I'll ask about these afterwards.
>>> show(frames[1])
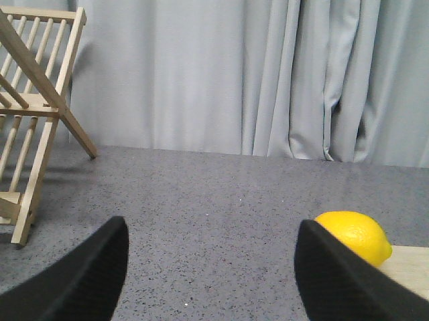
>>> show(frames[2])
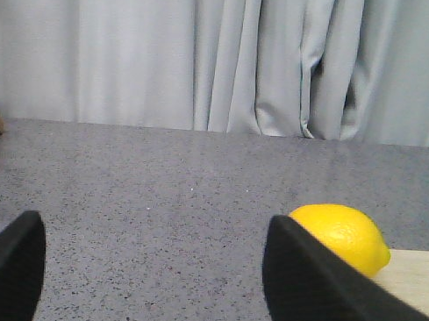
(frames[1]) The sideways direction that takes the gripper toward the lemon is right.
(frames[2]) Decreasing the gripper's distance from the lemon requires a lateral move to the right.
